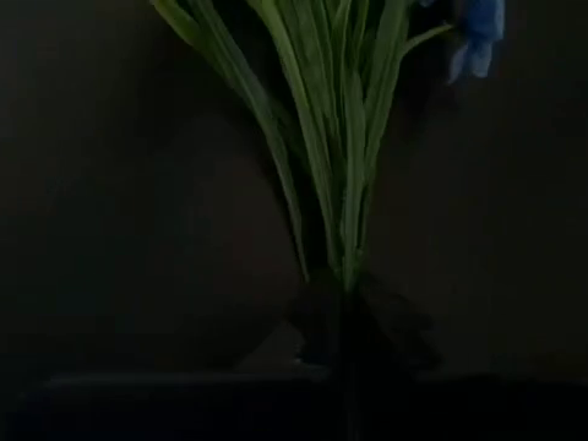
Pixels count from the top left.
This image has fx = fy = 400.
- Is the camera more than 24 cm away from the green leaves near column 330, row 136? Return a boolean.
- false
- For this image, determine the depth of the spot at column 28, row 165.
- Around 11.2 cm.
- How far is the spot at column 143, row 259 from me, looking through this camera?
- Roughly 10.7 cm from the viewpoint.
- How far does the camera sit from the spot at column 458, row 206?
- Around 12.0 cm.
- Say the depth of the spot at column 531, row 201.
- Around 12.4 cm.
- How far does the spot at column 221, row 265 lie from the point of view of this shot?
- It's about 10.8 cm away.
- Tell me the distance from the viewpoint to the spot at column 255, row 315.
- Depth: 10.4 cm.
- Find the depth of the spot at column 0, row 218.
- I'd say 10.7 cm.
